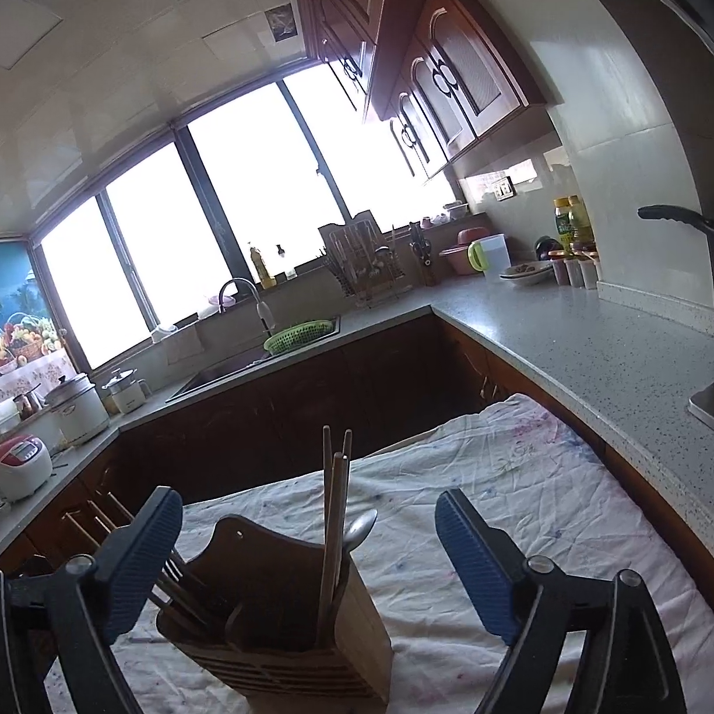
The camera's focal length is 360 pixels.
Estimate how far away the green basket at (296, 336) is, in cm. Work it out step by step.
Physical size ~ 29.0 cm
Edge pixels: (265, 349), (332, 321)
Apparent size = sqrt((332 - 265)**2 + (349 - 321)**2) = 73 px
Depth = focal length * physical size / apparent size = 360 * 29.0 / 73 = 143.0 cm
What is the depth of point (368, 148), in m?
1.608
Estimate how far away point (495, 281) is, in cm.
108.6
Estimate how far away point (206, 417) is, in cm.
140.9
